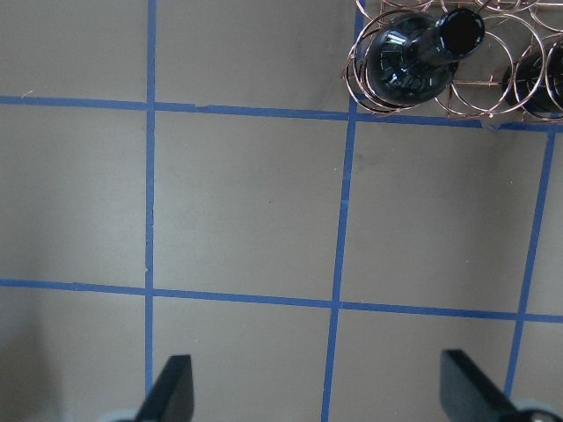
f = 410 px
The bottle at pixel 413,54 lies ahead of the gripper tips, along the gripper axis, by 13.7 centimeters.
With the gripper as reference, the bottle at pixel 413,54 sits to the right.
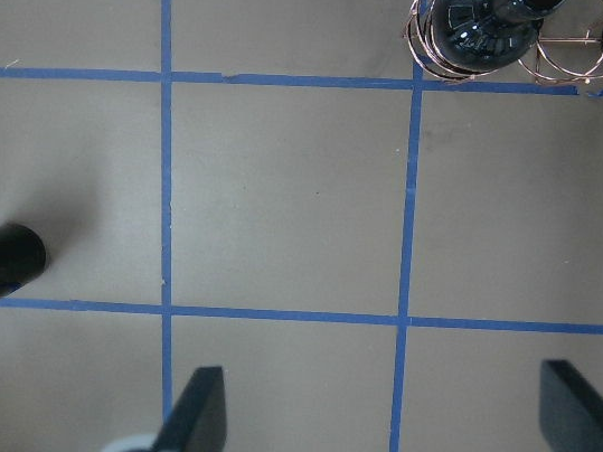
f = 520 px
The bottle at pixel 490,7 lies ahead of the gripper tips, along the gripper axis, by 14.6 centimeters.
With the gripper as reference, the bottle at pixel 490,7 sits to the right.
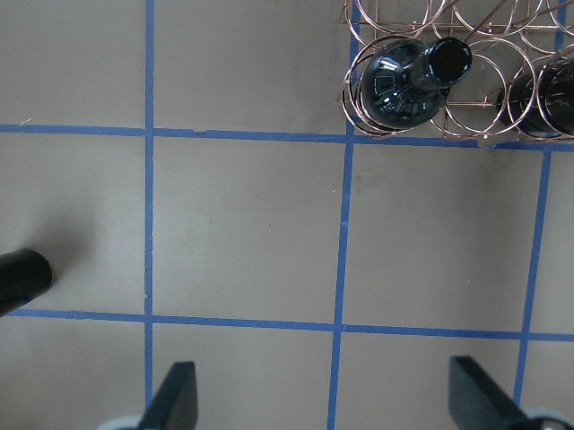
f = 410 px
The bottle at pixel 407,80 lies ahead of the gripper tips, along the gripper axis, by 14.9 centimeters.
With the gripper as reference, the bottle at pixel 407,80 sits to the right.
